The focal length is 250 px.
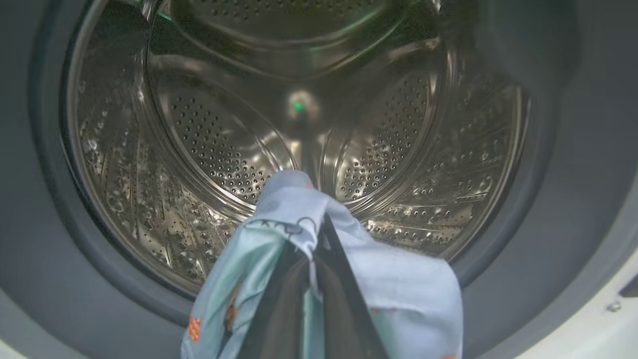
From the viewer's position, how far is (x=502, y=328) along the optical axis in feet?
0.491

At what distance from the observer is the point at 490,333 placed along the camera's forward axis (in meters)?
0.154

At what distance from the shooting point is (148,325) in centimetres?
17.6

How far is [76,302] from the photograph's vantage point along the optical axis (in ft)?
0.453

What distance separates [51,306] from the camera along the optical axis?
12.2 centimetres

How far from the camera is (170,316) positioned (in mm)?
192

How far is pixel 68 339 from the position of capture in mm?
123

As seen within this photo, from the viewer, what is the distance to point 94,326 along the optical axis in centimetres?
14.3

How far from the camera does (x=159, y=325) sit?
0.182 meters
